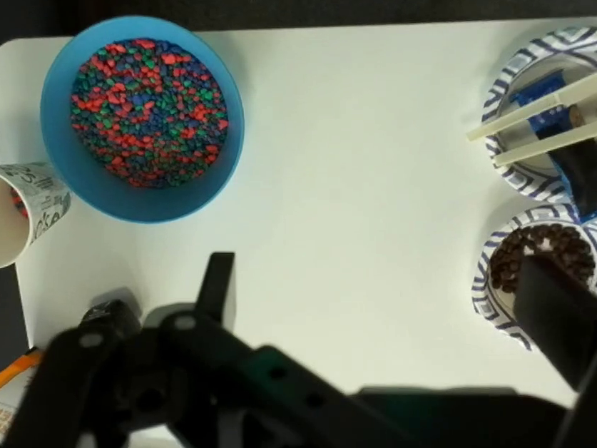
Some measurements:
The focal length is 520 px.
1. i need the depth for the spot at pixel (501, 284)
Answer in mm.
522 mm from the camera.
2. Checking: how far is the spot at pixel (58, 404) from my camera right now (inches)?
Estimated at 3.5 in.
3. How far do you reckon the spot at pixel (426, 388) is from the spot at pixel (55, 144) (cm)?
I'd say 44.8 cm.
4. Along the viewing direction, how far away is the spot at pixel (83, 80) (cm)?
Roughly 45.2 cm from the viewpoint.
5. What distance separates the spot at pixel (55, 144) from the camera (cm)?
The camera is 45.4 cm from the spot at pixel (55, 144).
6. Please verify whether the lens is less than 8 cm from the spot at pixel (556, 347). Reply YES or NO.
NO
